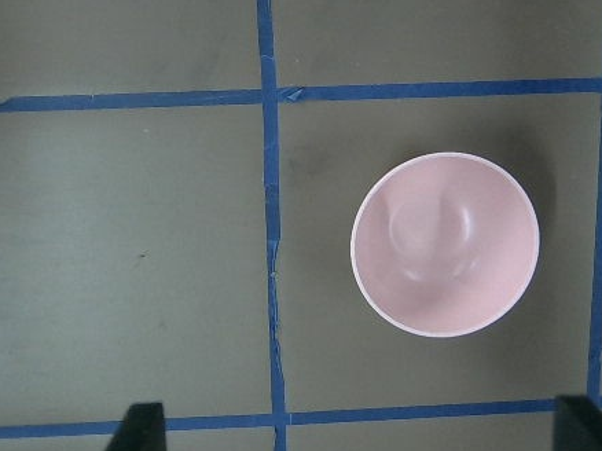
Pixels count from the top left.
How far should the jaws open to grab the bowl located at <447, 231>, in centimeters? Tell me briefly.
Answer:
About 12 centimetres.
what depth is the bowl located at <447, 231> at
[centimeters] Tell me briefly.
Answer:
45 centimetres, roughly.
